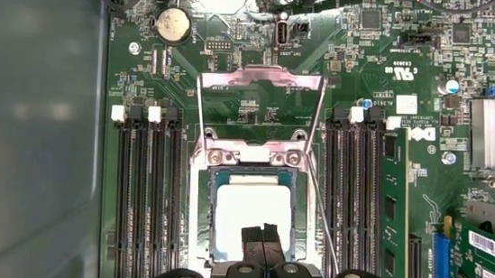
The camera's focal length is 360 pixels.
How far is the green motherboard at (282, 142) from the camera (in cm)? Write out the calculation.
Real size ≈ 22.5 cm
Opposite edges: (104, 139), (471, 147)
Size in pixels = √((471 - 104)² + (147 - 139)²) = 367 px
Distance from the camera = focal length × real size / size in pixels = 360 × 22.5 / 367 = 22.1 cm
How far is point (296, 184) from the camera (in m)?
0.21
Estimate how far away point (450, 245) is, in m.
0.20
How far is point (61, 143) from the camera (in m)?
0.17
